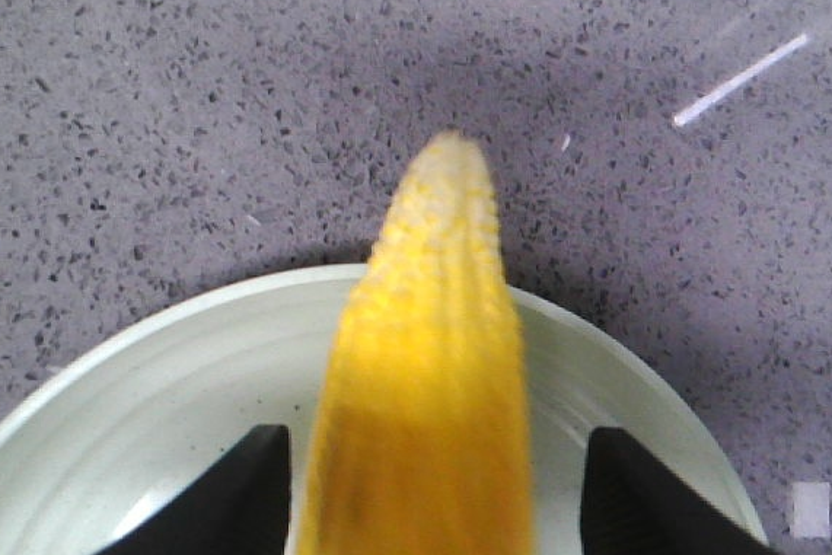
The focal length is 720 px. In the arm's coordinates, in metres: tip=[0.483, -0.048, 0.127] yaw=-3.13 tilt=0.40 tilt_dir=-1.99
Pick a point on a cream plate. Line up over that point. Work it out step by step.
Cream plate: at (127, 424)
Where the gripper would land: (444, 478)
Gap right in the image ≈ -0.062 m
Gap up in the image ≈ 0.000 m
Image right, in the arm's axes = (cos(yaw), sin(yaw)) = (cos(-3.13), sin(-3.13)) = (-1.000, -0.012)
Image up, in the arm's axes = (-sin(yaw), cos(yaw)) = (0.012, -1.000)
Move = gap right * image right + gap up * image up = -0.062 * (-1.000, -0.012) + 0.000 * (0.012, -1.000) = (0.062, 0.001) m
New position = tip + move = (0.483, -0.048) + (0.062, 0.001) = (0.545, -0.047) m
Distance to move = sqrt(0.062^2 + 0.001^2) = 0.062 m
Lined up to begin with (within 0.02 m)? 0.062 >= 0.02, so no
